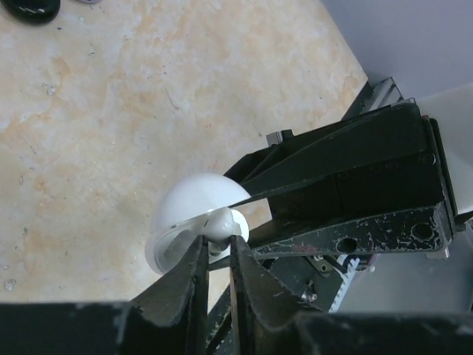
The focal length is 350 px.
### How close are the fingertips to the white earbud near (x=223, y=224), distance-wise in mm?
11 mm.

